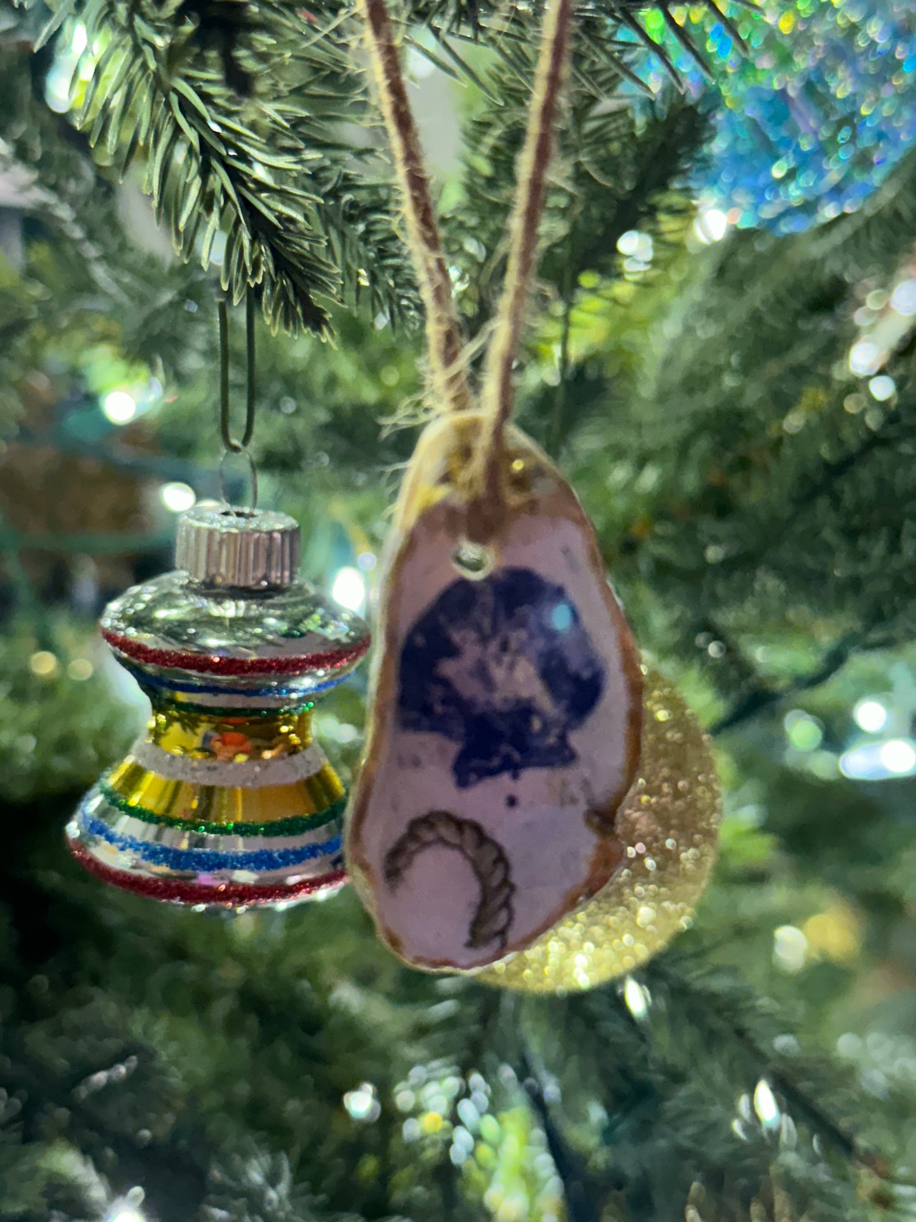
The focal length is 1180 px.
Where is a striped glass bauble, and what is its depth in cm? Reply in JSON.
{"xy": [225, 723], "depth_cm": 14.7}
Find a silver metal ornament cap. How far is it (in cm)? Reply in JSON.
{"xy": [237, 548], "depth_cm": 14.2}
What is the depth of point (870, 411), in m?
0.18
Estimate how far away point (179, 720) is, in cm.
14.8
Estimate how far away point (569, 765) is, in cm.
12.4
